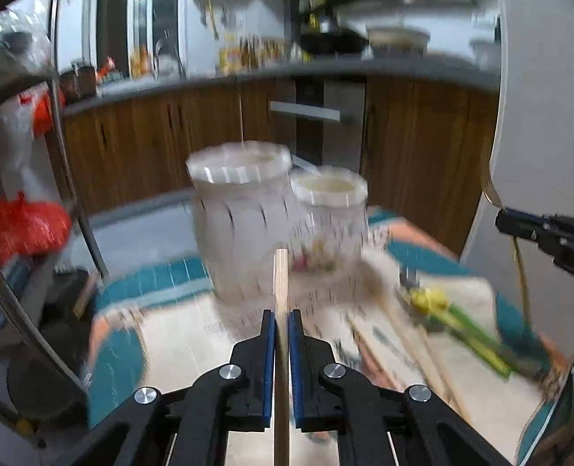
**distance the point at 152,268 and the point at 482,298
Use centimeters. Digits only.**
39

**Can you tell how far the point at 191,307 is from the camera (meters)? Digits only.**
0.24

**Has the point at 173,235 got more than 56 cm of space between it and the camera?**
Yes

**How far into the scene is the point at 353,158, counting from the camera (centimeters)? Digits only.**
80

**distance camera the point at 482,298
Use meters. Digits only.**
0.25

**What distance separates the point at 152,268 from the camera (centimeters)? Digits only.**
29

